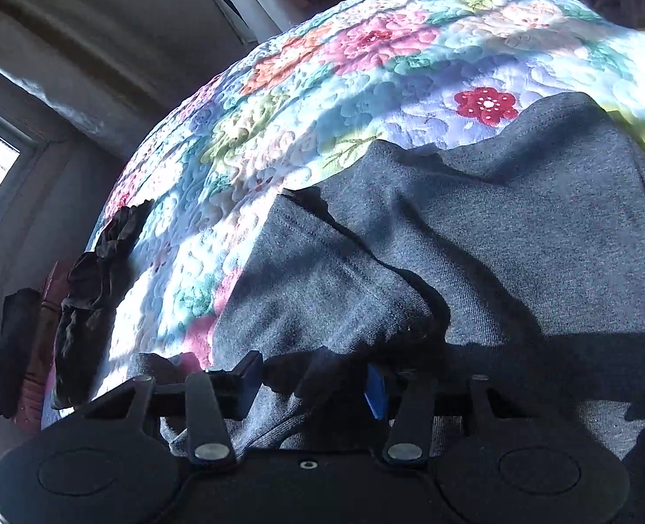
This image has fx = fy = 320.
- i need the depth for the surface at (257, 274)
Answer in a sentence.
- It's 0.205 m away.
- For this image, determine the depth of the surface at (303, 19). Tell me briefly.
- Depth: 0.686 m.
- 0.3 m — is the surface at (504, 203) closer than that to the camera?
- yes
- Taking the surface at (485, 319) as the closer one, how much farther is the surface at (413, 87)? Tell me briefly.
- Approximately 0.115 m.
- From where this photo was taken, how far away is the surface at (132, 272)? Answer in a sentence.
- The camera is 0.386 m from the surface at (132, 272).
- What is the distance between the surface at (303, 19) and the surface at (160, 181), measured point to point? Answer in a sentence.
- I'd say 0.589 m.
- Find the distance between the surface at (160, 181) and the camera. Tell me briefly.
- Maybe 0.476 m.
